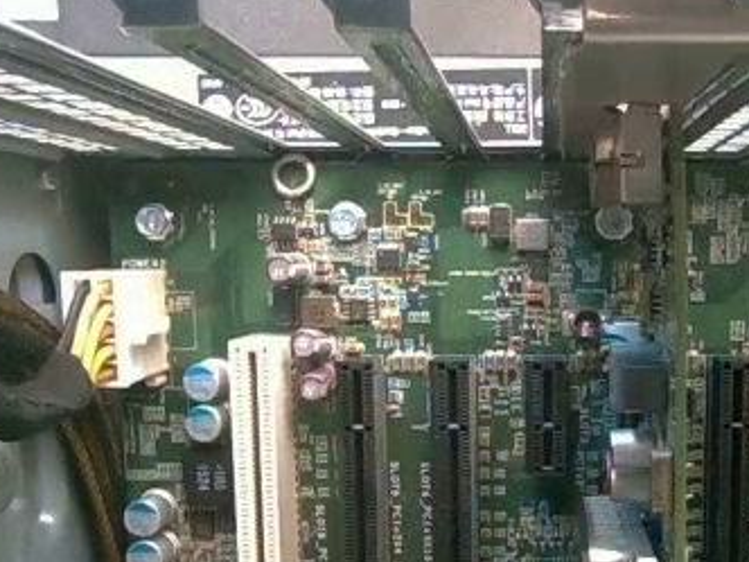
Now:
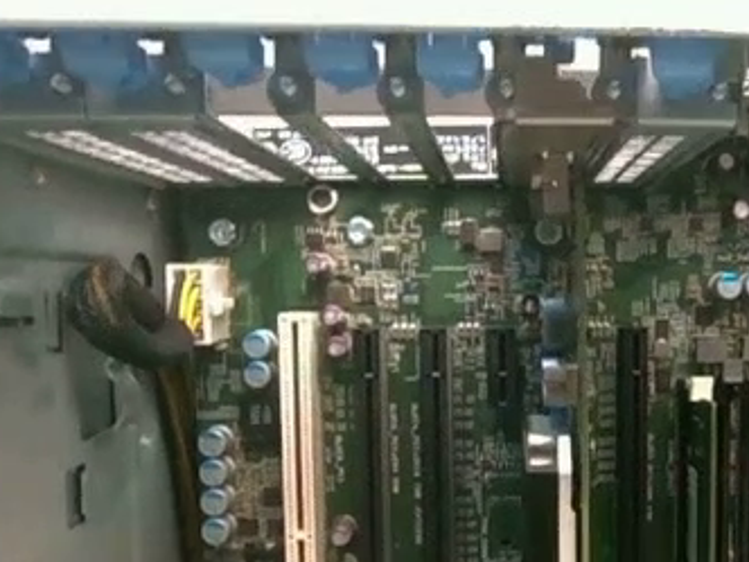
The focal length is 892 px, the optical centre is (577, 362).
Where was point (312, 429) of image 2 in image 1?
[279, 499]
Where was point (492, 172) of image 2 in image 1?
[535, 137]
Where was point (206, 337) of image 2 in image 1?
[122, 375]
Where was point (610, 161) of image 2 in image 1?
[727, 118]
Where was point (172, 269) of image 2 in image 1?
[71, 279]
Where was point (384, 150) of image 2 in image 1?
[382, 105]
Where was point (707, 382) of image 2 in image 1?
out of view
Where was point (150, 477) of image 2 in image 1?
out of view
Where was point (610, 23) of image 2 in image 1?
out of view
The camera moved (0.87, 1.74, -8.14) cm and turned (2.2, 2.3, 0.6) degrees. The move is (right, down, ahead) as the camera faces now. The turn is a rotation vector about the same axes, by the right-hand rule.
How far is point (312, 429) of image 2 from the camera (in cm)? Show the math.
In image 1: (279, 499)
Lens distortion: small
With the camera's turn undone = (279, 499) rotated by (-2.2, -2.3, -0.6) degrees = (238, 540)
Disparity in y = 540 - 429 = 111 px
Pixels from centre = 540 - 362 = 178 px
Depth = (focal length * move down - pixels from centre * move ahead) / disparity = (892 * 1.74 - 178 * (-8.14)) / 111 = (1552.08 - (-1448.92)) / 111 = 3001 / 111 = 27.0 cm
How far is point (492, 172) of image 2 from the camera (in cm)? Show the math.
In image 1: (535, 137)
Lens distortion: small
With the camera's turn undone = (535, 137) rotated by (-2.2, -2.3, -0.6) degrees = (497, 173)
Disparity in x = 497 - 492 = 5 px, too small to triangulate
Estimated depth ~ 27.5 cm
